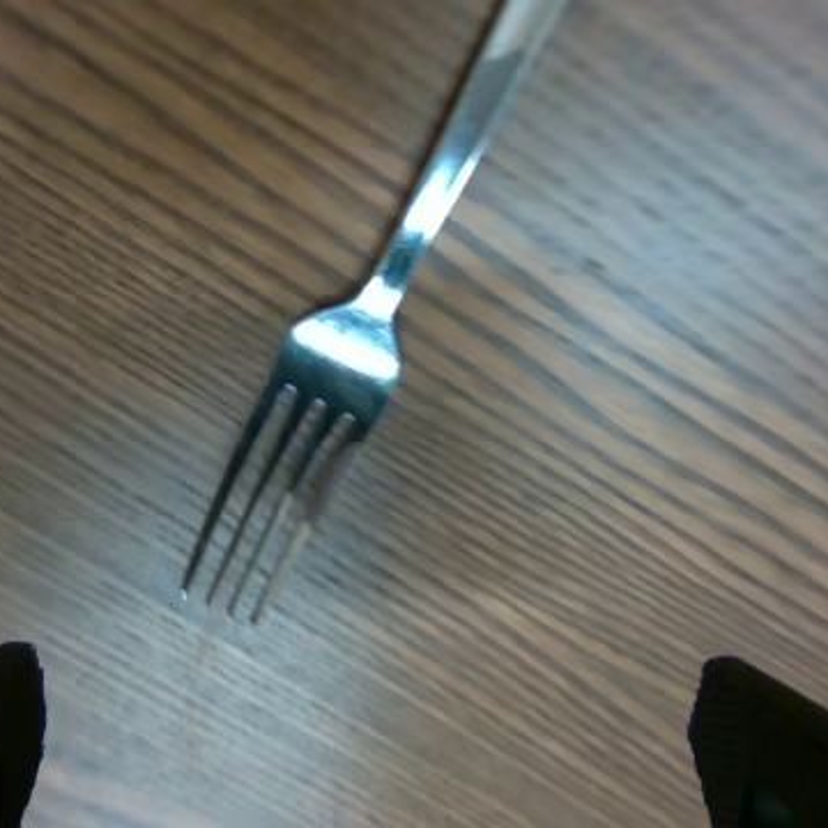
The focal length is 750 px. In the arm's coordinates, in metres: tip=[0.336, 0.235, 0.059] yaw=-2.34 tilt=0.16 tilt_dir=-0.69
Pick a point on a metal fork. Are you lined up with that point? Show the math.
Metal fork: at (336, 369)
Going straight down, the gripper lands at: (372, 482)
Error right in the image ≈ -0.007 m
Error up in the image ≈ 0.025 m
Image right, in the arm's axes = (cos(yaw), sin(yaw)) = (cos(-2.34), sin(-2.34)) = (-0.696, -0.718)
Image up, in the arm's axes = (-sin(yaw), cos(yaw)) = (0.718, -0.696)
Move = error right × image right + error up × image up = -0.007 × (-0.696, -0.718) + 0.025 × (0.718, -0.696) = (0.023, -0.012) m
Target = tip + move = (0.336, 0.235) + (0.023, -0.012) = (0.359, 0.223) m
Length of the move = √(0.023² + (-0.012)²) = 0.026 m
Lined up (within 0.02 m)? 0.026 ≥ 0.02, so no
